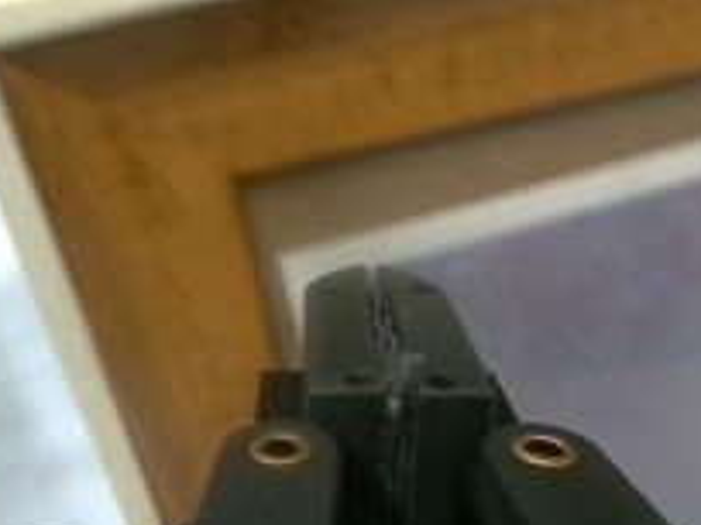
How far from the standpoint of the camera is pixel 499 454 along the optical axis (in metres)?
0.070

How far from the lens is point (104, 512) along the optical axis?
24.6cm

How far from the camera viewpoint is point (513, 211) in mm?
143

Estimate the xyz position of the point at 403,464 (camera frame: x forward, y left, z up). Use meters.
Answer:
(0.080, -0.006, -0.022)

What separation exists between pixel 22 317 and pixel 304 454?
285 millimetres

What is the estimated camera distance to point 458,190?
0.455 ft

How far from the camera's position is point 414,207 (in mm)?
137

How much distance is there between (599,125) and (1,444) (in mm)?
236

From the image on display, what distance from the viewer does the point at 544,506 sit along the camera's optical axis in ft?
0.206

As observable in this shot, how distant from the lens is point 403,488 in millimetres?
80

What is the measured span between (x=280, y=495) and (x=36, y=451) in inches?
9.27

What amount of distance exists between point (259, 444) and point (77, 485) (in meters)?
0.212

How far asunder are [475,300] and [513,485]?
0.081 m

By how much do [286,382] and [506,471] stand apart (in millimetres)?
34

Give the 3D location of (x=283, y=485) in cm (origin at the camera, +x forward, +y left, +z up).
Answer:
(6.5, 0.6, -2.0)

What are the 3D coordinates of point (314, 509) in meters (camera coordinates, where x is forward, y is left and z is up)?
(0.062, 0.003, -0.021)

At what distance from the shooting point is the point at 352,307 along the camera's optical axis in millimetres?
100

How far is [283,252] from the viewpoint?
0.419 feet
